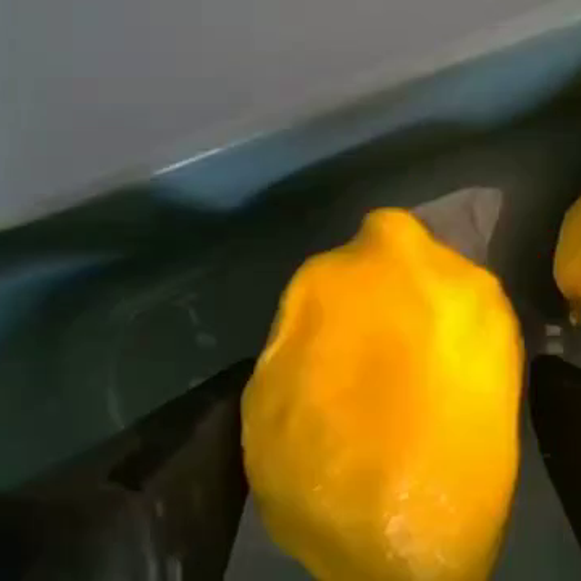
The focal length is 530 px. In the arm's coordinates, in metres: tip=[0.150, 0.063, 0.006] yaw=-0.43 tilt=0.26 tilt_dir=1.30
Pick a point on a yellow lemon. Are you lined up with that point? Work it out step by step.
Yellow lemon: pixel (381, 402)
Spot straight below the gripper: (406, 380)
Gap right in the image ≈ -0.006 m
Gap up in the image ≈ 0.005 m (as if seen from straight overhead; perspective puts the point's pixel below the landing spot)
Image right, in the arm's axes = (cos(yaw), sin(yaw)) = (cos(-0.43), sin(-0.43)) = (0.909, -0.417)
Image up, in the arm's axes = (-sin(yaw), cos(yaw)) = (0.417, 0.909)
Move = gap right × image right + gap up × image up = -0.006 × (0.909, -0.417) + 0.005 × (0.417, 0.909) = (-0.003, 0.007) m
Goal = tip + move = (0.150, 0.063) + (-0.003, 0.007) = (0.147, 0.070) m
Distance to move = √((-0.003)² + 0.007²) = 0.008 m
Lined up (within 0.02 m)? 0.008 < 0.02, so yes
